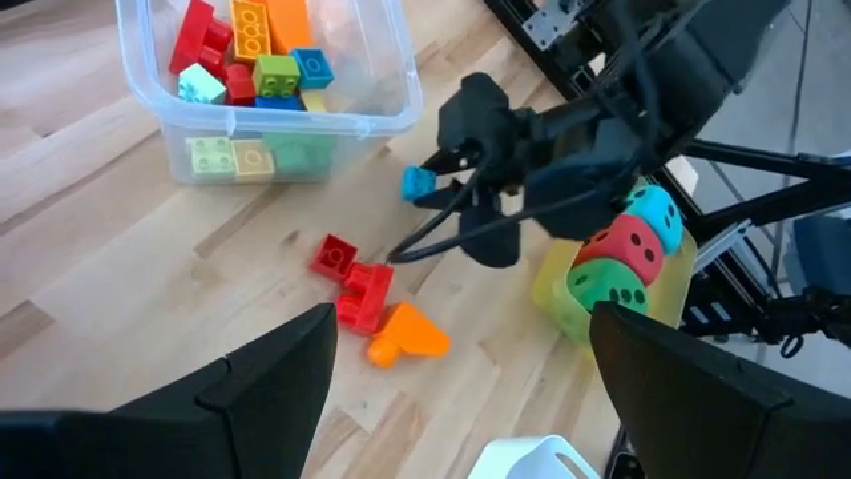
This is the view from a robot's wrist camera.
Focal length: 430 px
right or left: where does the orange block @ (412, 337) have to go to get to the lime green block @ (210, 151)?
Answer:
Left.
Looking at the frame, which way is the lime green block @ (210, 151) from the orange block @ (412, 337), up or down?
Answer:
Up.
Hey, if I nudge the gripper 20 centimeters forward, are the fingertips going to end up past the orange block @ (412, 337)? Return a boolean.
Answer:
False
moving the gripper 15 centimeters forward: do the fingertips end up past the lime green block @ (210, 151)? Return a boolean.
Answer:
False
